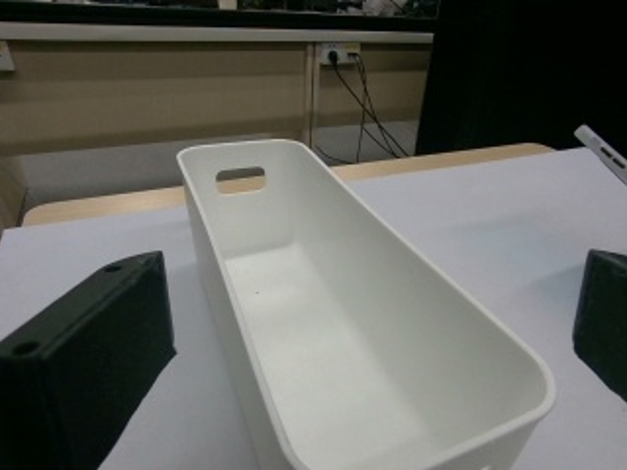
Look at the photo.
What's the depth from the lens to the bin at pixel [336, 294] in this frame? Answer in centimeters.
About 31.1 cm.
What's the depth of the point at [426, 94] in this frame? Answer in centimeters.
About 153.7 cm.
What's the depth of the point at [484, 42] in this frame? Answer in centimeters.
About 136.6 cm.
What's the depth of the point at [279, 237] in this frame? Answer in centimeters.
About 37.8 cm.
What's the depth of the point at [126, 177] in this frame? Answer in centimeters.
About 220.9 cm.
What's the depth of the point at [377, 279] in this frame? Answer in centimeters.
About 24.9 cm.
